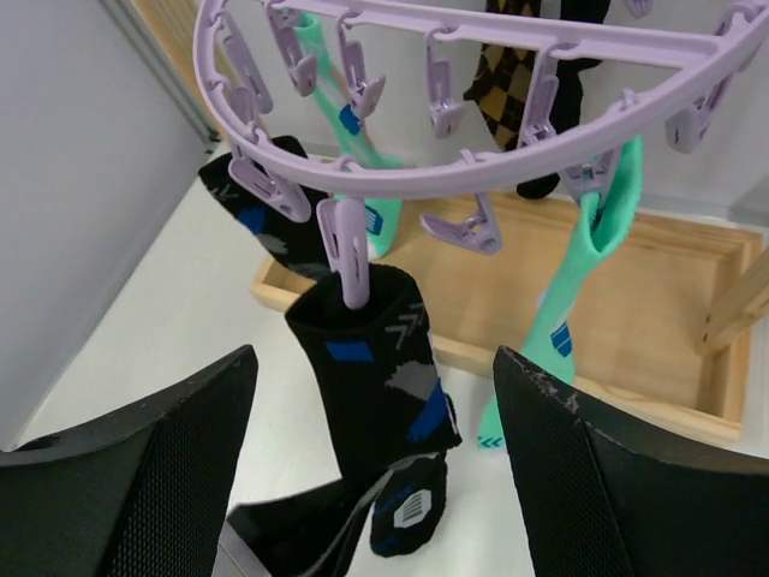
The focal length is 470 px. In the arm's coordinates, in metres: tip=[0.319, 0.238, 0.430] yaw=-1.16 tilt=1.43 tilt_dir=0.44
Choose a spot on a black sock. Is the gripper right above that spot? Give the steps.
Black sock: pixel (386, 403)
Spot straight below the gripper: (461, 513)
Gap right in the image ~ -0.021 m
Gap up in the image ~ 0.027 m
Image right, in the arm's axes = (cos(yaw), sin(yaw)) = (cos(-1.16), sin(-1.16)) = (0.399, -0.917)
Image up, in the arm's axes = (-sin(yaw), cos(yaw)) = (0.917, 0.399)
Move = gap right * image right + gap up * image up = -0.021 * (0.399, -0.917) + 0.027 * (0.917, 0.399) = (0.016, 0.030) m
Target = tip + move = (0.319, 0.238) + (0.016, 0.030) = (0.335, 0.268) m
Length of the move = sqrt(0.016**2 + 0.030**2) = 0.034 m
Lined up (within 0.02 m)? 0.034 >= 0.02, so no
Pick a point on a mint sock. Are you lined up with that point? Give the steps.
Mint sock: pixel (602, 231)
Spot straight below the gripper: (461, 513)
Gap right in the image ~ 0.109 m
Gap up in the image ~ 0.104 m
Image right, in the arm's axes = (cos(yaw), sin(yaw)) = (cos(-1.16), sin(-1.16)) = (0.399, -0.917)
Image up, in the arm's axes = (-sin(yaw), cos(yaw)) = (0.917, 0.399)
Move = gap right * image right + gap up * image up = 0.109 * (0.399, -0.917) + 0.104 * (0.917, 0.399) = (0.139, -0.058) m
Target = tip + move = (0.319, 0.238) + (0.139, -0.058) = (0.458, 0.180) m
Length of the move = sqrt(0.139**2 + (-0.058)**2) = 0.151 m
Lined up (within 0.02 m)? 0.151 >= 0.02, so no
